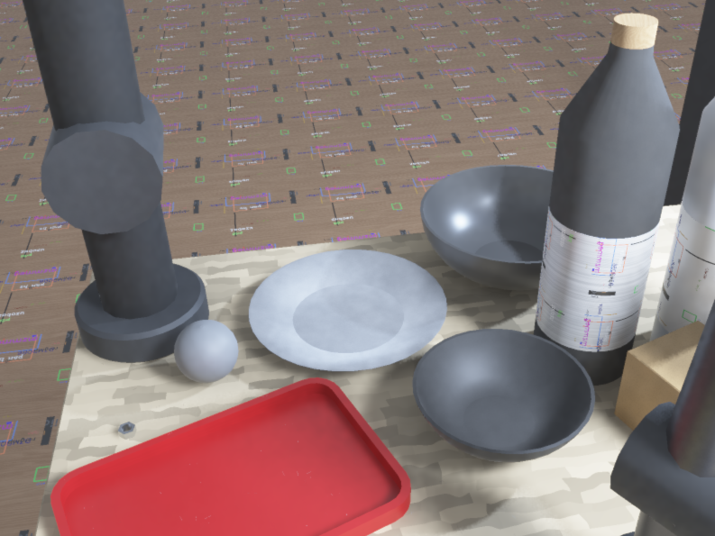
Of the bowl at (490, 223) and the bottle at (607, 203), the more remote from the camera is the bowl.
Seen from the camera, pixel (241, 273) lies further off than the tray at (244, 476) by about 235 millimetres.
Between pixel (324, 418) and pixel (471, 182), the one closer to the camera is pixel (324, 418).
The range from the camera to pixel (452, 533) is 586 millimetres.
